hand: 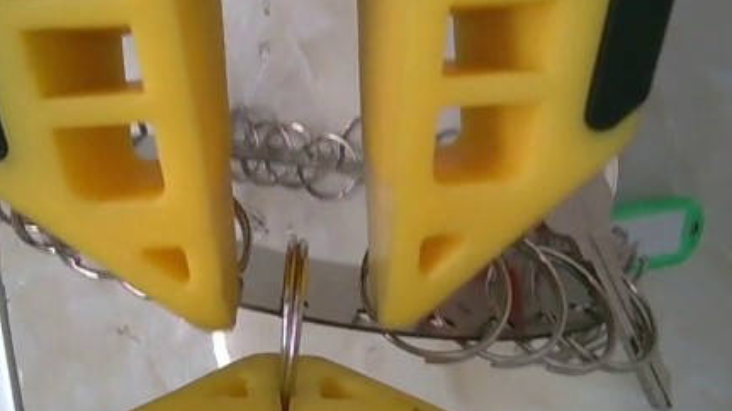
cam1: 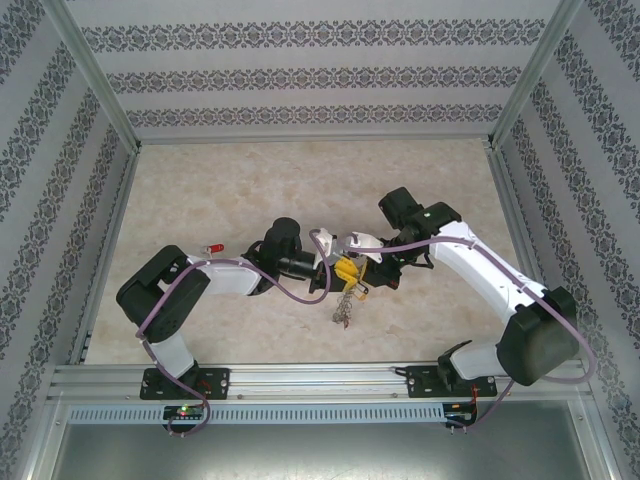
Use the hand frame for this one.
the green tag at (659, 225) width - 0.02 meters
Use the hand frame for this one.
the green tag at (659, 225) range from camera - 0.21 meters
